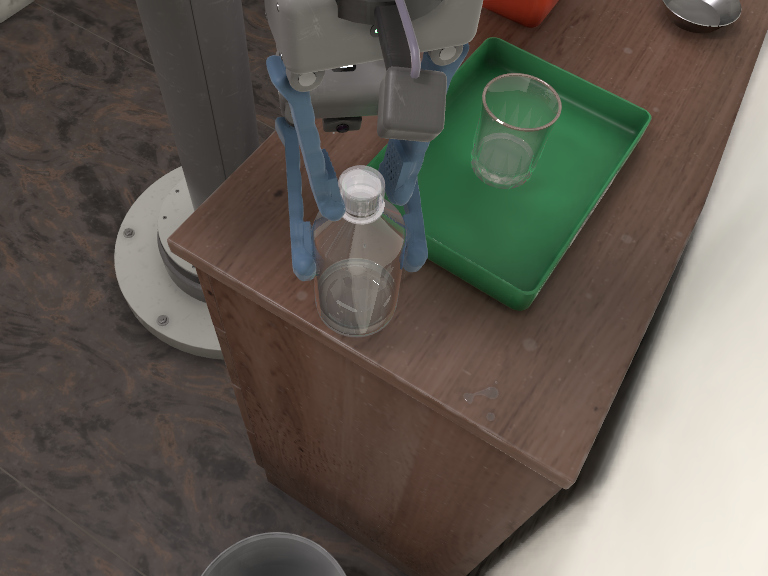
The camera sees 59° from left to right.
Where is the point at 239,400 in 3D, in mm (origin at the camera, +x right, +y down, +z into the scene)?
(-208, 162, 986)

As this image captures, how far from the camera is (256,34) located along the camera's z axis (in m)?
1.974

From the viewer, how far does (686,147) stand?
2.443 feet

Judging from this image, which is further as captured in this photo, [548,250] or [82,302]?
[82,302]

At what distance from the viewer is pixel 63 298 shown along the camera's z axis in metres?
1.494

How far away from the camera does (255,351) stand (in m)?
0.776

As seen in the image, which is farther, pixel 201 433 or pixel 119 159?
pixel 119 159

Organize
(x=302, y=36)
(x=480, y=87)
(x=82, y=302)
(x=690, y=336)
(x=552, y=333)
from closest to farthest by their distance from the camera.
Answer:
(x=302, y=36), (x=690, y=336), (x=552, y=333), (x=480, y=87), (x=82, y=302)

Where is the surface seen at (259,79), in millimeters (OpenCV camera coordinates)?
(-342, -573, 1880)

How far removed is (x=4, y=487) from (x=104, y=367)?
28.2 cm

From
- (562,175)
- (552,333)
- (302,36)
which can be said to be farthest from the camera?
(562,175)

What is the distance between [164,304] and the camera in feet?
4.761

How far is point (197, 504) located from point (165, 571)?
0.410 feet

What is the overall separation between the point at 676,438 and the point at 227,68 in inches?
34.26

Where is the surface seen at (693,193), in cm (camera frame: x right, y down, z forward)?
(32.2, -9.8, 71.1)

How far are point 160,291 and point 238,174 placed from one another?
0.860 meters

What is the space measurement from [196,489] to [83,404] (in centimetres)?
29.7

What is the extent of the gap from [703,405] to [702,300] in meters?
0.146

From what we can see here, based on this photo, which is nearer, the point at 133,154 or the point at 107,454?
the point at 107,454

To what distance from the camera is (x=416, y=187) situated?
0.522m

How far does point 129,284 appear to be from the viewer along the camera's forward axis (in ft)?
4.824

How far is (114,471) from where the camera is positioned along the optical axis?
131.0 centimetres

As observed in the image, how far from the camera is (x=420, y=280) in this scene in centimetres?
63.4
